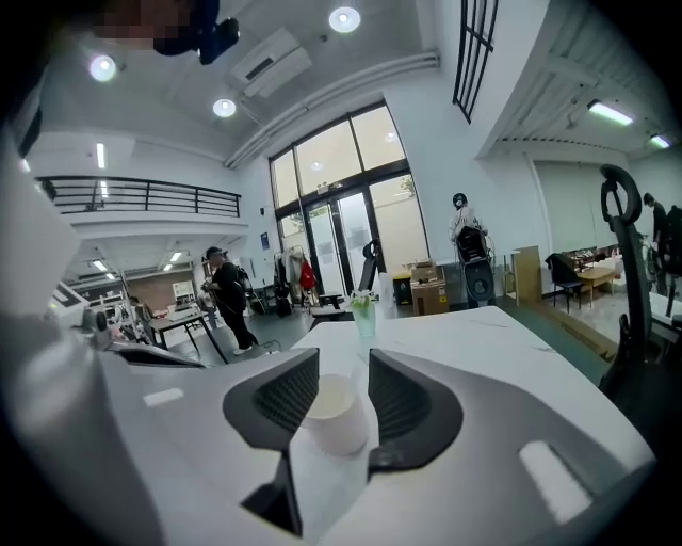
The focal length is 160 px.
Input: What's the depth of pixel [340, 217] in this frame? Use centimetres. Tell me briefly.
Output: From the lens, pixel [340, 217] is about 350.3 centimetres away.
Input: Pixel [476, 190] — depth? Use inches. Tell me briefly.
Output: Looking through the camera, pixel [476, 190] is about 81.3 inches away.
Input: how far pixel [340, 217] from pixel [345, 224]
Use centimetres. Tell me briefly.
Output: The distance of pixel [340, 217] from pixel [345, 224] is about 21.8 centimetres.
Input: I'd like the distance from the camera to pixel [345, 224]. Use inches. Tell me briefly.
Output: In this image, the depth of pixel [345, 224] is roughly 137.1 inches.
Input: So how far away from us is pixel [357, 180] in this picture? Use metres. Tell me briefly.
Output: The distance from the camera to pixel [357, 180] is 3.131 metres.
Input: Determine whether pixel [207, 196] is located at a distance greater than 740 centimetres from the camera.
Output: No
